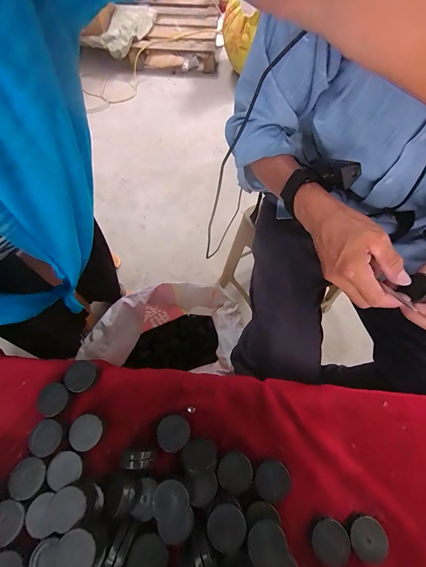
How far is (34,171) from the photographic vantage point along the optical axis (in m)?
0.204

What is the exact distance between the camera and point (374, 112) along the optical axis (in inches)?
13.47

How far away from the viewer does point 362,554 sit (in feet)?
0.754

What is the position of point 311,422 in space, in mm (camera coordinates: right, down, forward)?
(106, 149, 284)

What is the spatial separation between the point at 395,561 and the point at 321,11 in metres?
0.453

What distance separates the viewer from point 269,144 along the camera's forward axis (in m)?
0.398

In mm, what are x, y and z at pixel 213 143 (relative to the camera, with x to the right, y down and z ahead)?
(5, -793, 1502)

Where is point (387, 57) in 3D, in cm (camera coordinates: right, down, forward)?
(14.2, -18.4, 21.6)

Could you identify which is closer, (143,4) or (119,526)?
(119,526)

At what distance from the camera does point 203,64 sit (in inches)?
67.08

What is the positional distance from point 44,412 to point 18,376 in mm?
59

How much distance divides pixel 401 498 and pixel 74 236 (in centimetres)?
42.7

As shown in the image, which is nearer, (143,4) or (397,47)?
(397,47)

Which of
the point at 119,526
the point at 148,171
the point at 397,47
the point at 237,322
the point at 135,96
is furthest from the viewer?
the point at 135,96

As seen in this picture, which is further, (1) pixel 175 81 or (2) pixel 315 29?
(1) pixel 175 81

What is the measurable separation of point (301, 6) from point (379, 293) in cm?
26.5

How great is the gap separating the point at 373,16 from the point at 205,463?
1.292ft

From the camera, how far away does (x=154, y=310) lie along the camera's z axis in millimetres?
745

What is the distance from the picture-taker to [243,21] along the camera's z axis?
139.3 centimetres

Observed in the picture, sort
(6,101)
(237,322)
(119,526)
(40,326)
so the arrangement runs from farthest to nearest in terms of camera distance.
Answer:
(40,326), (237,322), (119,526), (6,101)

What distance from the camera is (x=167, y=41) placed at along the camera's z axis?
66.01 inches

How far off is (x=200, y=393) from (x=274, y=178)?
1.019ft

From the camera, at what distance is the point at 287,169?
1.241ft
